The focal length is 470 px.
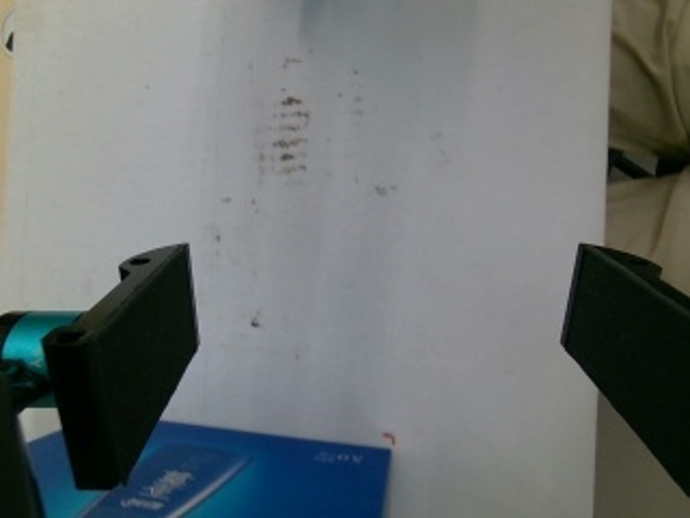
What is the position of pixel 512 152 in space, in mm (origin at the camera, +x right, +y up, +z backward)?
(124, 79, -349)

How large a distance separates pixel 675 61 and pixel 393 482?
1.493 feet

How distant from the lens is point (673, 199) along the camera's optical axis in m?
0.45

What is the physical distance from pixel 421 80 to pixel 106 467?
350 mm

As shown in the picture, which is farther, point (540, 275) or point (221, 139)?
point (221, 139)

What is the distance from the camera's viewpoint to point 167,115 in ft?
1.29

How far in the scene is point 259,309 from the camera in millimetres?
373

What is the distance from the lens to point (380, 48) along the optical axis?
14.52 inches

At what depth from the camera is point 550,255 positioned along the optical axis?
0.34m

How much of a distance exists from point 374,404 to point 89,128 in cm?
33.5

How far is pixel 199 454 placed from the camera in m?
0.32

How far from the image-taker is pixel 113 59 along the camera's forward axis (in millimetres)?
402

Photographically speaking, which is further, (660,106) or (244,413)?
(660,106)

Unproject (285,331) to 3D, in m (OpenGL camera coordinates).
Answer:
(-0.047, -0.057, -0.369)

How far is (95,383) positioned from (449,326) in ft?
1.00

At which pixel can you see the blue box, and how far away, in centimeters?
(238,475), 29.3 centimeters

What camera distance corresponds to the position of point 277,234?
14.67 inches
